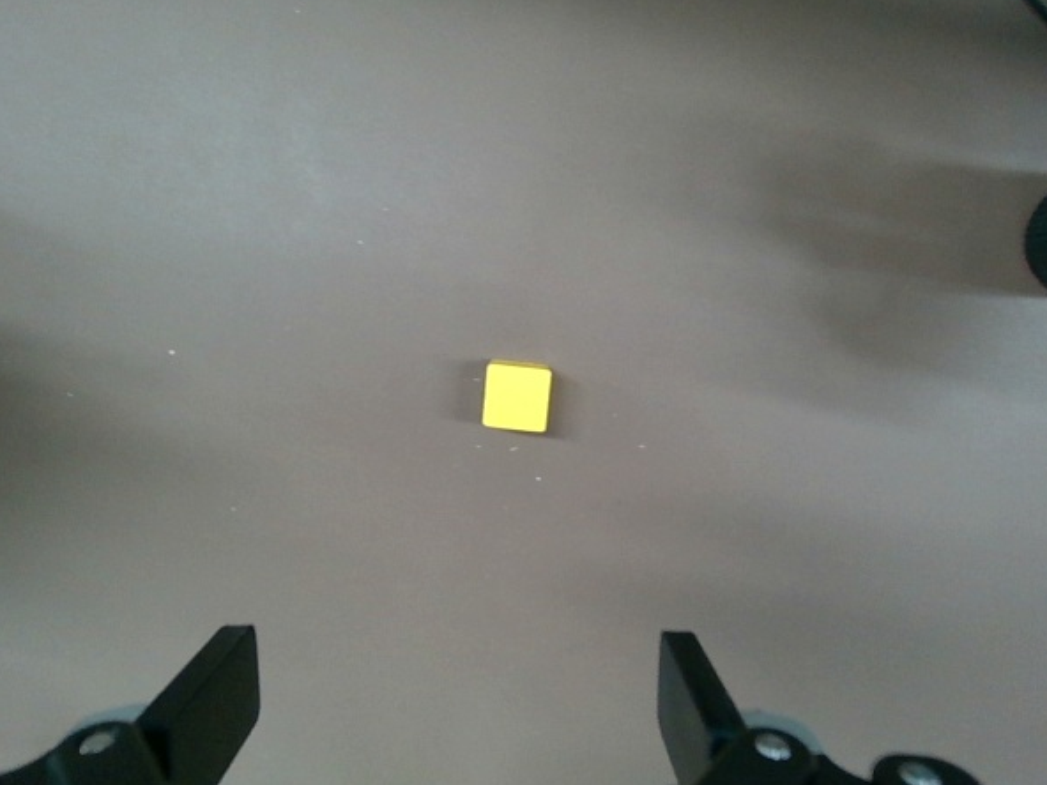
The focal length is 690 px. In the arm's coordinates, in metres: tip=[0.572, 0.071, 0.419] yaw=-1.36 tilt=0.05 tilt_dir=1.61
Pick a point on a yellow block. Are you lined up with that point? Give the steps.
Yellow block: at (515, 405)
Going straight down, the gripper lands at: (517, 422)
Error right in the picture ~ -0.001 m
Error up in the picture ~ 0.014 m
Picture right, in the arm's axes = (cos(yaw), sin(yaw)) = (cos(-1.36), sin(-1.36)) = (0.209, -0.978)
Picture up, in the arm's axes = (-sin(yaw), cos(yaw)) = (0.978, 0.209)
Move = error right * picture right + error up * picture up = -0.001 * (0.209, -0.978) + 0.014 * (0.978, 0.209) = (0.013, 0.004) m
New position = tip + move = (0.572, 0.071) + (0.013, 0.004) = (0.585, 0.075) m
Length of the move = sqrt(0.013**2 + 0.004**2) = 0.014 m
Lined up (within 0.02 m)? 0.014 < 0.02, so yes
